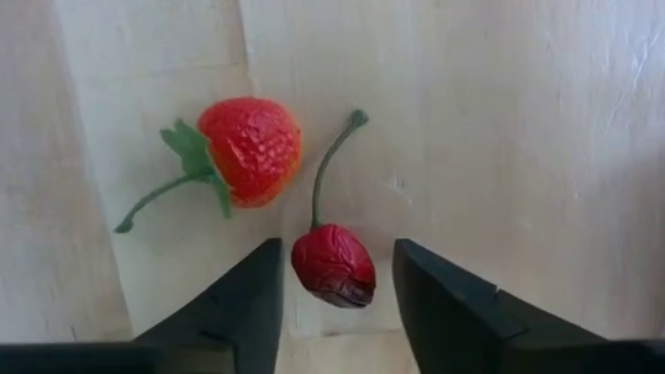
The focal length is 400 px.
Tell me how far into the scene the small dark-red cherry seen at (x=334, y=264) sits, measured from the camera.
3.8 inches

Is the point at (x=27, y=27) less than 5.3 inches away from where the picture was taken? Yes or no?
yes

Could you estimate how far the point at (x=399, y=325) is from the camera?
4.6 inches

